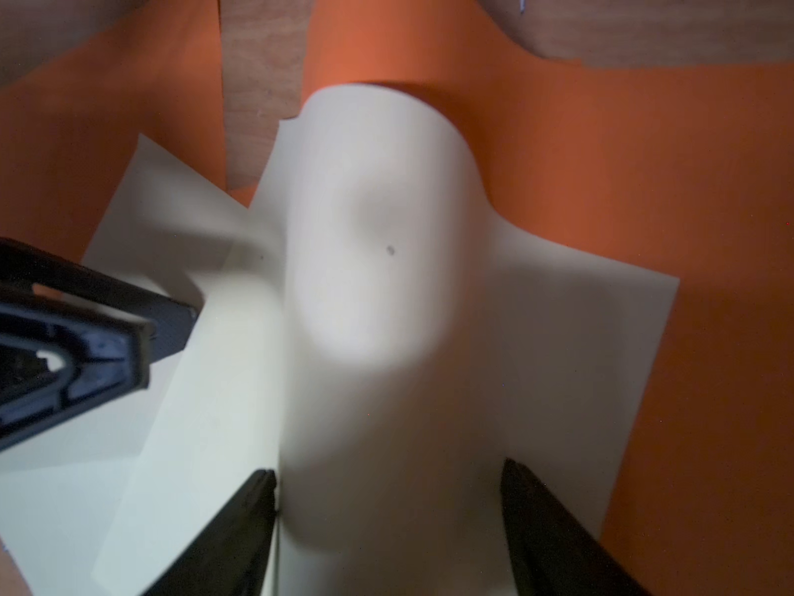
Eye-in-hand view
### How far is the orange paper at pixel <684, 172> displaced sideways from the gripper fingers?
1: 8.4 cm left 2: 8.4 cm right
2

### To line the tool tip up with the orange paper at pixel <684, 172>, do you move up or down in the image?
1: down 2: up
2

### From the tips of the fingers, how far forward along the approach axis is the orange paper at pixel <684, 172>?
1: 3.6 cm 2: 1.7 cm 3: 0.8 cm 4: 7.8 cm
1

